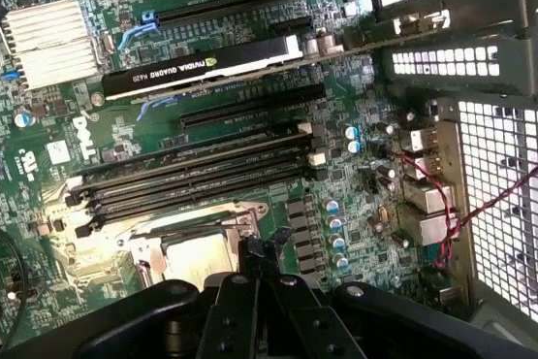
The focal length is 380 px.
To pick up the black graphics card, how wide is it across? Give it in centimetres. Return JSON.
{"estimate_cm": 1.1}
Tell me: the ribbed silver heatsink or the black graphics card, which is nearer the camera? Return JSON.
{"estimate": "black graphics card"}
Any idea how far the black graphics card at (200, 70) is from the cpu at (194, 264)? Give it in centimetres. Return JSON.
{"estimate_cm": 13.7}
